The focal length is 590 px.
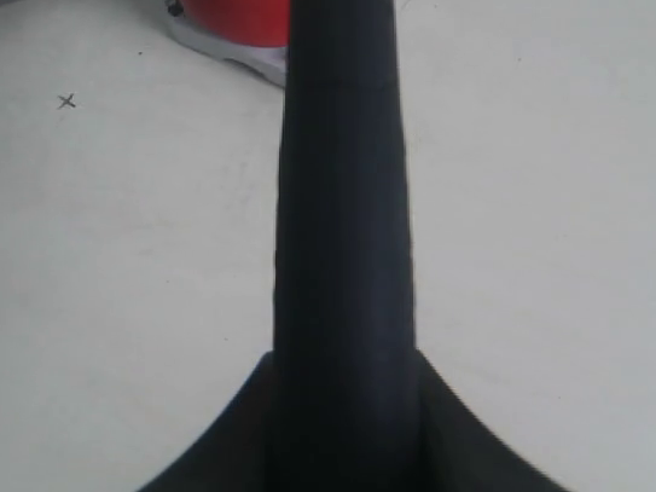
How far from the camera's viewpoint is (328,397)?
0.251ft

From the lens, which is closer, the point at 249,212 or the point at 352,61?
the point at 352,61

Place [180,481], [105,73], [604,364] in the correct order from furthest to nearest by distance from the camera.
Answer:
[105,73] → [604,364] → [180,481]

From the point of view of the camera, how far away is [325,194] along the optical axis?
8.0cm

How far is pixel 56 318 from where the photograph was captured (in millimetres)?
282

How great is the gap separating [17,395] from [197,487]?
24.8 cm

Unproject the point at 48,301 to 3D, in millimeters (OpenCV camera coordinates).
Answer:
(-130, 26, 282)

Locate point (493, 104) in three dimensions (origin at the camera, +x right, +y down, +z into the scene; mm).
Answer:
(78, -67, 278)

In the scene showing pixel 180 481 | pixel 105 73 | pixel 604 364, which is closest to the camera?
pixel 180 481

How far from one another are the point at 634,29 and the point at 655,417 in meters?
0.178

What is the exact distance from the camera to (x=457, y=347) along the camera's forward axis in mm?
270

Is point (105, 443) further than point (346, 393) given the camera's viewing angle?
Yes

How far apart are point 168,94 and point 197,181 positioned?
45 mm

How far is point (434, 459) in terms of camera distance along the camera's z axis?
7.7 centimetres

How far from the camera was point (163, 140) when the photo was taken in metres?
0.285

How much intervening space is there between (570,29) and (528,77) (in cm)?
3.1

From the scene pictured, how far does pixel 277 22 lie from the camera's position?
238 mm

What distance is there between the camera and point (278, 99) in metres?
0.284

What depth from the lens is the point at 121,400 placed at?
27.8 cm

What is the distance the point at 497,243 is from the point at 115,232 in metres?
0.178

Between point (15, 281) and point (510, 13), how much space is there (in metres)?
0.266

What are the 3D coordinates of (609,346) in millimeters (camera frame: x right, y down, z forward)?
(125, 44, 267)

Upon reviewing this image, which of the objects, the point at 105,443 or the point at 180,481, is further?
the point at 105,443
